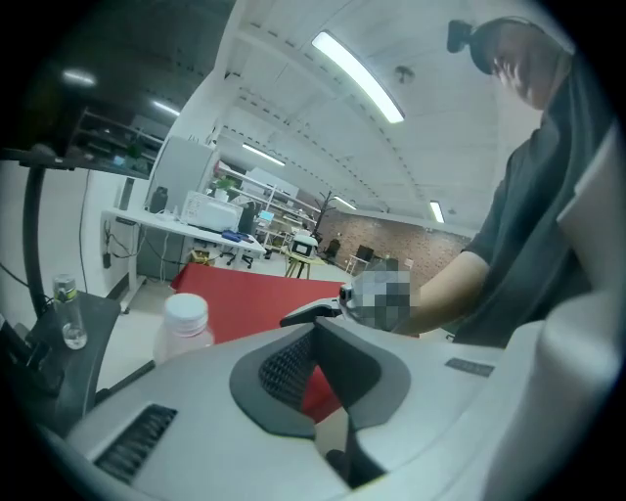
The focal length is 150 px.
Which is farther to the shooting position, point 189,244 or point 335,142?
point 335,142

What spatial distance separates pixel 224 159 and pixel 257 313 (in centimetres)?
554.7

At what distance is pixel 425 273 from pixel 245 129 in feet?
20.413

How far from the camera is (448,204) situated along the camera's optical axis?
287.4cm

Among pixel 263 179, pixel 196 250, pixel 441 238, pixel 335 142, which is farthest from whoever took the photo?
pixel 263 179

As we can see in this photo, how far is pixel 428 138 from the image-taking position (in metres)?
1.509

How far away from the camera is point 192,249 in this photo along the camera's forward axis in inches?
66.35

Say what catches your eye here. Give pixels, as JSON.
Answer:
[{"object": "bottle", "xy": [185, 328]}]

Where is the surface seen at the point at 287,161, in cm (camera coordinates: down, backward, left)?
(-268.4, -410.5, 85.1)

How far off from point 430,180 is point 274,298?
11.672 feet

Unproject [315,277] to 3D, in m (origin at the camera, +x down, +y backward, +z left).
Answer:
(0.701, -3.610, -0.016)

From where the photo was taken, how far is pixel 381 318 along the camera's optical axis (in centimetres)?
16.8

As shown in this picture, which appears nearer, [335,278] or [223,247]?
[223,247]

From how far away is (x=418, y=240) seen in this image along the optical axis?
4077 mm

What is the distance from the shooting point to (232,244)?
956 millimetres

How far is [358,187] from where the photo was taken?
395.9 centimetres

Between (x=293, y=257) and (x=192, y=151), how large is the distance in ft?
5.127

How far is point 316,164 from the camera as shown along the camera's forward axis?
3838 mm
